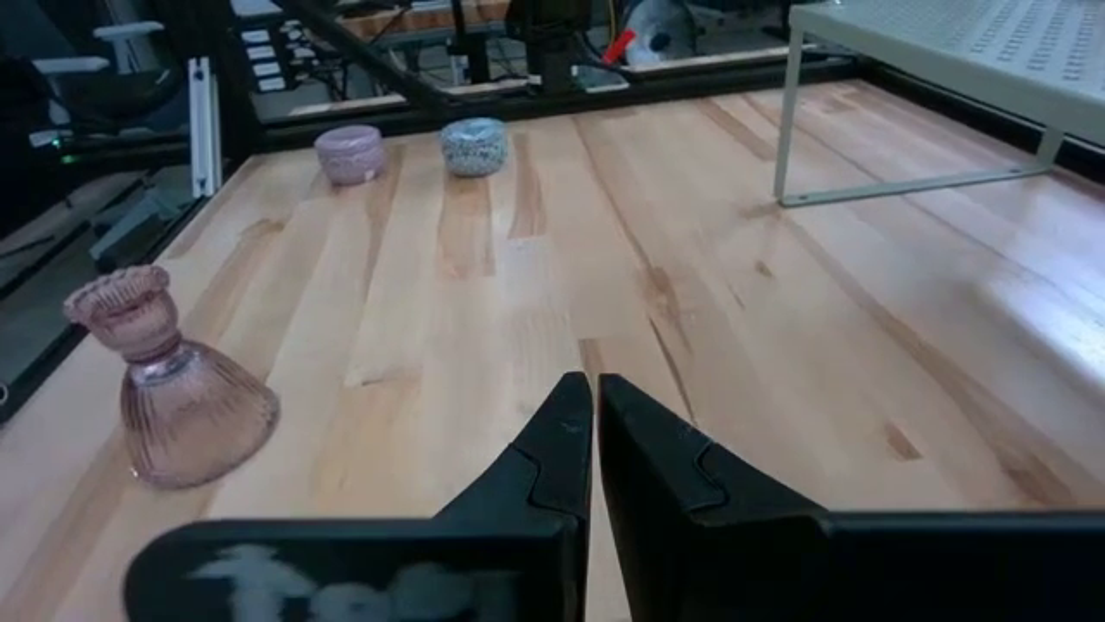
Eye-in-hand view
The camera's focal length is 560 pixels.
closer: the pale patterned holder at 201,408 or the small round patterned dish at 473,137	the pale patterned holder
true width of the small round patterned dish at 473,137	0.058 m
